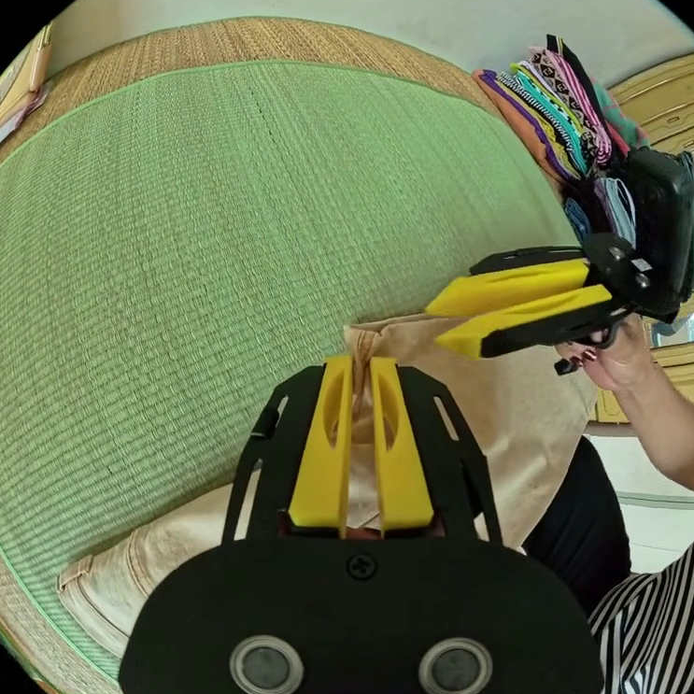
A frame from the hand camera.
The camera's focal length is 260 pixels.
From where the camera stands, is the surface at (299, 136) or the surface at (387, 135) closer? the surface at (299, 136)
Need depth of the surface at (340, 594) from the camera. roughly 38 millimetres
Of the surface at (571, 189) and the surface at (313, 135), which one is farther from the camera? the surface at (571, 189)
Tell me the distance between the camera and the surface at (440, 198). roughly 303 millimetres
I'd like the distance from the camera to the surface at (349, 298). roughly 216 millimetres
The surface at (313, 135) to the surface at (340, 594), how far? roughly 353 millimetres
Quick check: how far is the surface at (387, 135) from the surface at (299, 136)? roughly 132 millimetres
